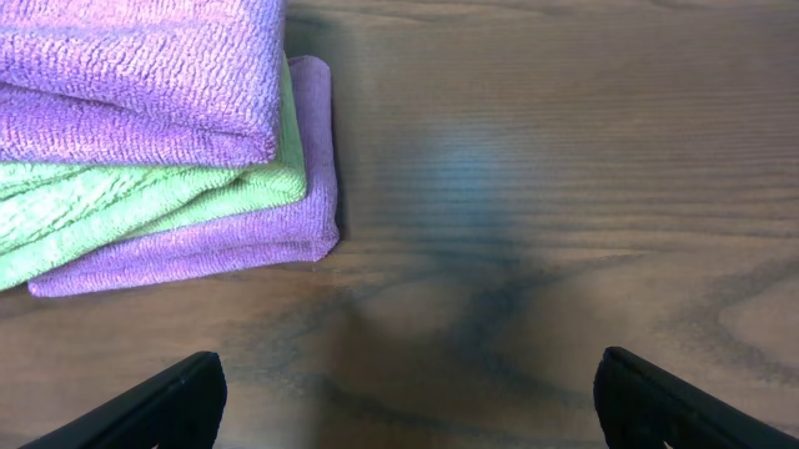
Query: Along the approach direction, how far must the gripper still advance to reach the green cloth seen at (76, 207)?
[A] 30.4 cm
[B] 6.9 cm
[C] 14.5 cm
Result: B
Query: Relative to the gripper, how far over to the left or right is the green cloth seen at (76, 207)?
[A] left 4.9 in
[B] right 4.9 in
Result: A
